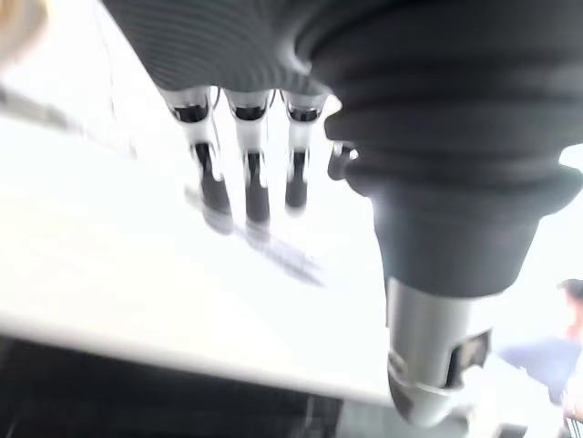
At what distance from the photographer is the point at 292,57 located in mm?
68

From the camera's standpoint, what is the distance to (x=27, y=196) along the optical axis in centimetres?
13.5

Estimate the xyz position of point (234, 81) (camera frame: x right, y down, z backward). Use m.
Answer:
(-0.017, -0.043, -0.080)

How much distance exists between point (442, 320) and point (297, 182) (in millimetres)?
109

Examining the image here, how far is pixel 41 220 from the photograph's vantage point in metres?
0.138

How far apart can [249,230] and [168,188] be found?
0.163 ft

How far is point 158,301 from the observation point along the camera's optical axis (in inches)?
6.48

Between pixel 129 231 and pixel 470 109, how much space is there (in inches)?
6.22

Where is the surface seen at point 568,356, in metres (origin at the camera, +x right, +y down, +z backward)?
(0.878, 0.384, -0.892)

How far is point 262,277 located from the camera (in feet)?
0.601

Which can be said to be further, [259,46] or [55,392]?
[55,392]

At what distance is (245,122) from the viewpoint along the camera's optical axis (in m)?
0.128

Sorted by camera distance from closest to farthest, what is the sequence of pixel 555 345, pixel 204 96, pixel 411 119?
1. pixel 411 119
2. pixel 204 96
3. pixel 555 345

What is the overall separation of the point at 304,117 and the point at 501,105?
0.091 meters

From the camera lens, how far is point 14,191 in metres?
0.134

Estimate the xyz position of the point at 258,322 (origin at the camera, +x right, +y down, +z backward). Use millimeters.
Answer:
(-25, 59, -192)

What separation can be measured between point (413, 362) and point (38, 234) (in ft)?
0.561

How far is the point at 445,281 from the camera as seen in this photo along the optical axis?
62 millimetres

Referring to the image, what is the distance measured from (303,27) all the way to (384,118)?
2.4 cm

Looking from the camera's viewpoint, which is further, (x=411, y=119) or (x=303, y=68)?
(x=303, y=68)

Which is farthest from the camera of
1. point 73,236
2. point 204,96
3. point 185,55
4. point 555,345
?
point 555,345

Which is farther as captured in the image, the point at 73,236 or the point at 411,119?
the point at 73,236

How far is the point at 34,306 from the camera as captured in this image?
14.2 cm
